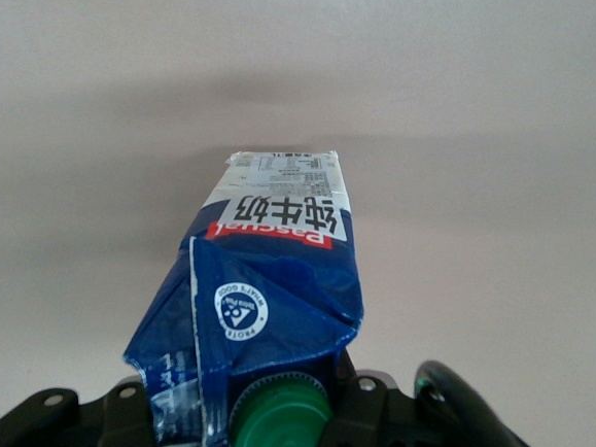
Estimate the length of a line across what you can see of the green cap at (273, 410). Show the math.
Physical span ≈ 2.6 cm
Opposite edges: (233, 410), (330, 410)
Span in pixels = 330 - 233 = 97 px
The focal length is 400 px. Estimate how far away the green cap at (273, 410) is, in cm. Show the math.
Depth = focal length × physical span / span in pixels = 400 × 2.6 / 97 = 10.7 cm
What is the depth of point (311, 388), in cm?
10.8
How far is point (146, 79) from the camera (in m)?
0.328
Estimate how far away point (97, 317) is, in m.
0.423
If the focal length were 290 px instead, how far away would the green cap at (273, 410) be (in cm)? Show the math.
Depth = focal length × physical span / span in pixels = 290 × 2.6 / 97 = 7.8 cm
